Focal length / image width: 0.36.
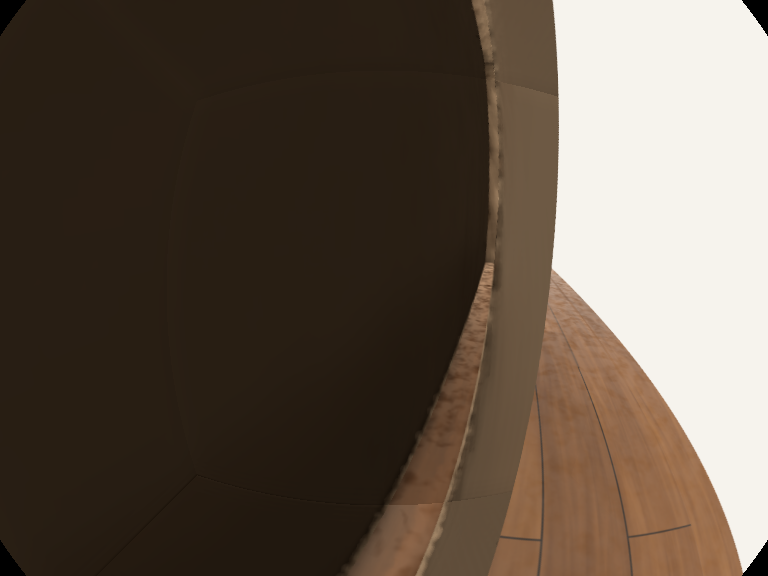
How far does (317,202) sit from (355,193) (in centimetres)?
3.6

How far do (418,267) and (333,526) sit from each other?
25.6cm

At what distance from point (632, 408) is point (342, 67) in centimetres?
75.7

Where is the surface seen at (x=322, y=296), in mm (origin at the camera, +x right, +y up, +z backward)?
(-30, -4, -131)

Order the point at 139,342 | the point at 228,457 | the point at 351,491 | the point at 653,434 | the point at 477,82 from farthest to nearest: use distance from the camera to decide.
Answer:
the point at 477,82
the point at 653,434
the point at 351,491
the point at 228,457
the point at 139,342

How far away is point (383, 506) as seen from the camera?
11.36 inches

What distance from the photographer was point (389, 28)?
15.0 centimetres

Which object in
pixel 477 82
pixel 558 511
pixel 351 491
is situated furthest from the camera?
pixel 477 82

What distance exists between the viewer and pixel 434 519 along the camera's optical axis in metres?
0.268

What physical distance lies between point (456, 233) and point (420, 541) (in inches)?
19.77

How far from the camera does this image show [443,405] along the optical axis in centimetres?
51.2

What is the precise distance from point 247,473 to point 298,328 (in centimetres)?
6.9

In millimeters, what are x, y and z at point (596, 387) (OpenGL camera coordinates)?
(519, -243, -506)

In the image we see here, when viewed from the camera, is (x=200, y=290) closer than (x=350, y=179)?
Yes

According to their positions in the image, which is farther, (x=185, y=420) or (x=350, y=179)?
(x=350, y=179)

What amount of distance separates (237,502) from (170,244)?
10.4 centimetres

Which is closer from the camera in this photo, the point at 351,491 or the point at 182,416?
the point at 182,416

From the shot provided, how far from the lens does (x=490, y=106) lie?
1.836 metres

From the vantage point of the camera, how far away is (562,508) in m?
0.243

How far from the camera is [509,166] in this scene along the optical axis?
3.42 inches

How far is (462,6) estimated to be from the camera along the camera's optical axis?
1.818ft

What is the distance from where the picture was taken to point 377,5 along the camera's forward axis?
0.415 ft

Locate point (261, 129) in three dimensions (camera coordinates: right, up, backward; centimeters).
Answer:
(-4.3, 5.6, -8.0)
